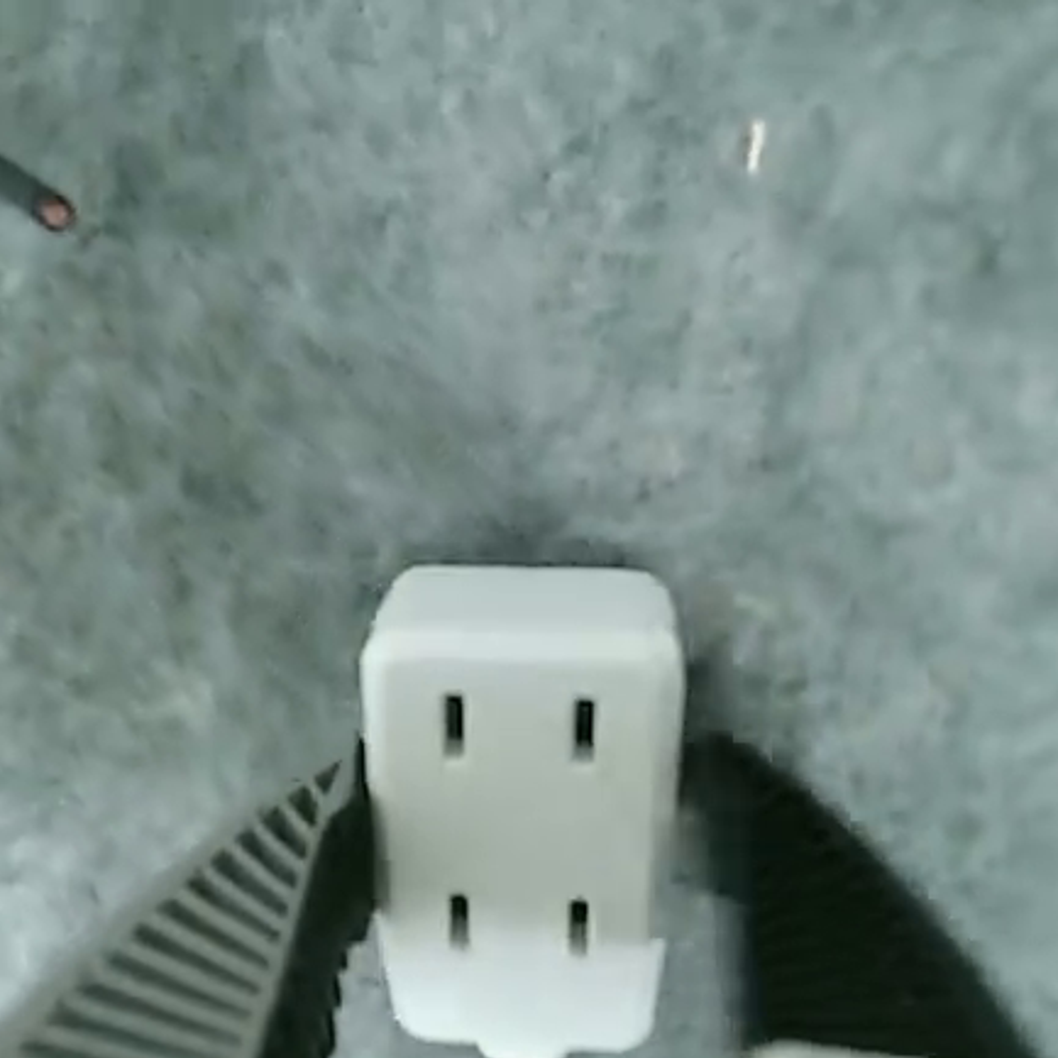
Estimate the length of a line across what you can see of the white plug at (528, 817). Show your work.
Actual size ≈ 2.9 cm
Edges: (377, 817), (673, 817)
Size in pixels = 673 − 377 = 296 px
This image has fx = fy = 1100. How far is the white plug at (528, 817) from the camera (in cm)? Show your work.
Depth = focal length × actual size ÷ size in pixels = 1100 × 2.9 ÷ 296 = 10.8 cm
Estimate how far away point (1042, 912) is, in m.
0.13
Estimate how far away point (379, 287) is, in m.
0.11
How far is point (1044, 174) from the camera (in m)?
0.10
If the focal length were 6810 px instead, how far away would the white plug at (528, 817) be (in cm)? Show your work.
Depth = focal length × actual size ÷ size in pixels = 6810 × 2.9 ÷ 296 = 66.7 cm
